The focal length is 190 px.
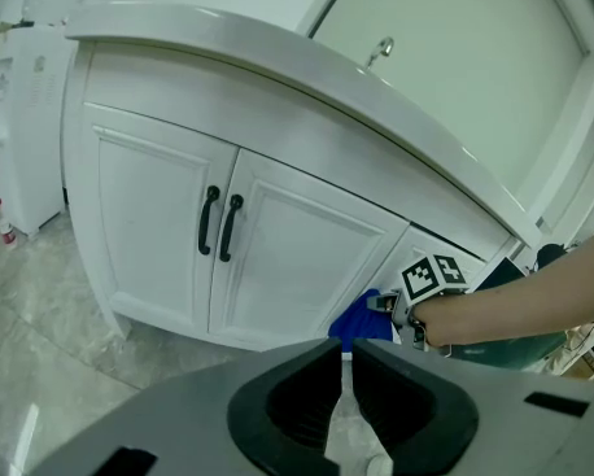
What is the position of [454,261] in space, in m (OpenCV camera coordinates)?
(0.242, 0.036, 0.239)

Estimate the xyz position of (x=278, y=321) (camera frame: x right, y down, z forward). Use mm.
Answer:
(-47, 185, 426)

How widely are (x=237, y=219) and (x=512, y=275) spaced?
0.72 meters

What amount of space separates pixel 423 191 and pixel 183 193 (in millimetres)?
353

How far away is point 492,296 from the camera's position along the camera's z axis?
0.544 feet

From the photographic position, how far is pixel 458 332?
0.622 ft

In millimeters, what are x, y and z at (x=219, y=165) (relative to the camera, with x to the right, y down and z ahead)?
(-103, -94, 252)

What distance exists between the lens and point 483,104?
0.51 metres

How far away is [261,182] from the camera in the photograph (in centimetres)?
26.2

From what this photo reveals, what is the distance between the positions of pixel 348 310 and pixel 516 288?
1.034 feet

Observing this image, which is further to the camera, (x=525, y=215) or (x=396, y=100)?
(x=525, y=215)

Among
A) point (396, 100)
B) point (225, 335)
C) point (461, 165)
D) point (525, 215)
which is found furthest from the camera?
point (225, 335)

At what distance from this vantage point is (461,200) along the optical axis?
24.8 centimetres

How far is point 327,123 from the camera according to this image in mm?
214

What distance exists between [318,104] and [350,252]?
22.6 cm

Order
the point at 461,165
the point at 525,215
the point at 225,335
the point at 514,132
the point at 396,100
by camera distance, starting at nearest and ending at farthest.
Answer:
1. the point at 396,100
2. the point at 461,165
3. the point at 525,215
4. the point at 225,335
5. the point at 514,132

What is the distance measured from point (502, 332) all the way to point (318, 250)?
11.80 inches

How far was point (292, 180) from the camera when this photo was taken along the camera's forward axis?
0.848ft

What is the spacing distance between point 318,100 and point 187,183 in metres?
0.20

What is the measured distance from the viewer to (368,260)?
328 mm

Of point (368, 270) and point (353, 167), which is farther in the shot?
point (368, 270)

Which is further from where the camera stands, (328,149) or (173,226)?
(173,226)

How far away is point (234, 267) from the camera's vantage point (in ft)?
1.14
